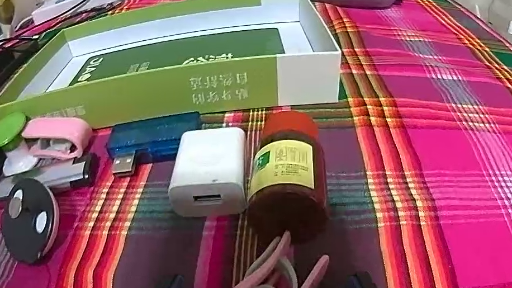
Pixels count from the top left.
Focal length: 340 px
How wide must the gripper open to fit around the small jar seen at 288,189?
[A] 5.7 cm
[B] 0.7 cm
[C] 2.8 cm
[D] 1.4 cm
Answer:
[C] 2.8 cm
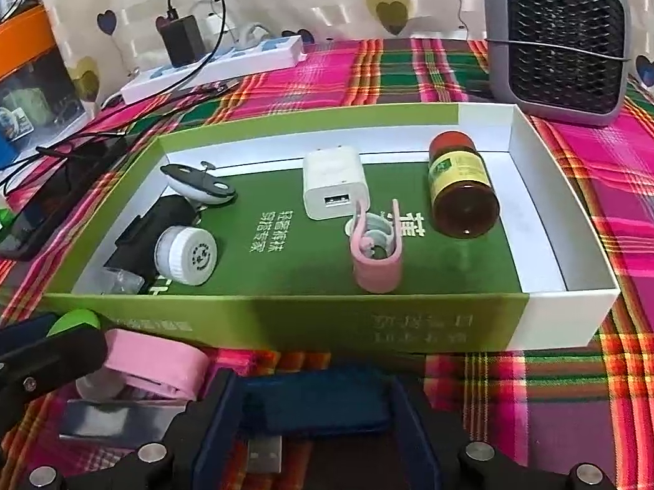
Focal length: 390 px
How wide must the gripper open to fit around the white charger?
[A] 6.6 cm
[B] 3.1 cm
Answer:
[B] 3.1 cm
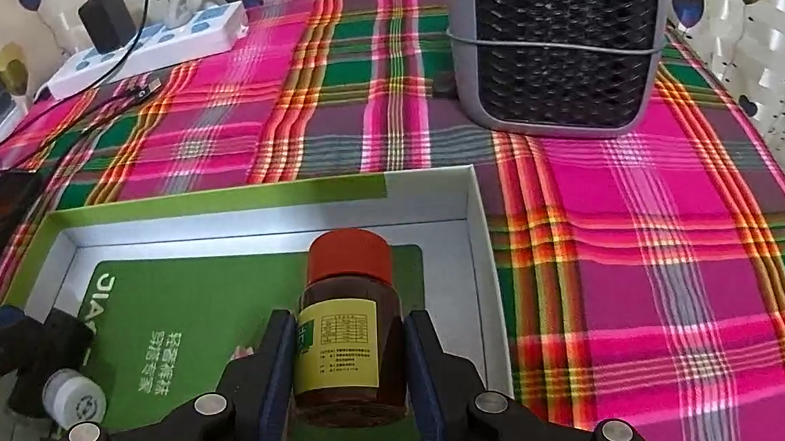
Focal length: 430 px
How wide must the gripper open to fit around the brown bottle?
[A] 4.5 cm
[B] 2.8 cm
Answer:
[B] 2.8 cm
